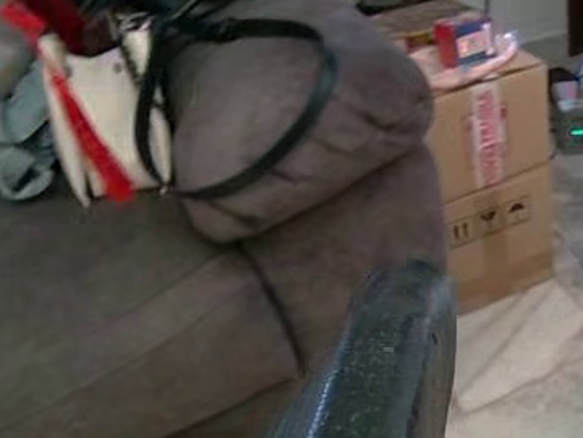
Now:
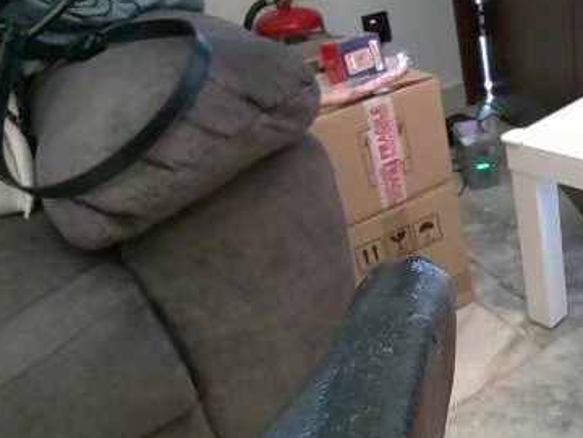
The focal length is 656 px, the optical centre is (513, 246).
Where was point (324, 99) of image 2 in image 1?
[434, 85]
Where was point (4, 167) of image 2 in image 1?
[149, 159]
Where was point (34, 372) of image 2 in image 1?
[168, 345]
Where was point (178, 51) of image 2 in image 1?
[307, 60]
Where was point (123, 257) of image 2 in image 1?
[245, 247]
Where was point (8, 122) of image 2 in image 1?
[154, 110]
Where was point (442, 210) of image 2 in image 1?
[534, 191]
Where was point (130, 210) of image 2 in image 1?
[256, 214]
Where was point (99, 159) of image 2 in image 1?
[232, 168]
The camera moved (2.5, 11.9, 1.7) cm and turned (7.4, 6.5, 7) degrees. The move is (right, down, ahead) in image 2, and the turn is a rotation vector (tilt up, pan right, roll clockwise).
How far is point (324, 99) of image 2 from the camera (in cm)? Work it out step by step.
In image 1: (434, 85)
Lens distortion: small
Corrected for the turn = (434, 85) rotated by (-7.4, -6.5, -7) degrees = (346, 185)
Shift in y = 185 − 99 = 86 px
Pixels from centre = 185 − 246 = -61 px
Depth = (focal length × move down − pixels from centre × move ahead) / shift = (656 × 11.9 − (-61) × 1.7) / 86 = (7806.4 − (-103.7)) / 86 = 7910.1 / 86 = 92.0 cm
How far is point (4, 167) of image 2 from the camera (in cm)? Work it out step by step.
In image 1: (149, 159)
Lens distortion: small
Corrected for the turn = (149, 159) rotated by (-7.4, -6.5, -7) degrees = (43, 294)
Shift in y = 294 − 167 = 127 px
Pixels from centre = 294 − 246 = 48 px
Depth = (focal length × move down − pixels from centre × move ahead) / shift = (656 × 11.9 − 48 × 1.7) / 127 = (7806.4 − 81.6) / 127 = 7724.8 / 127 = 60.8 cm
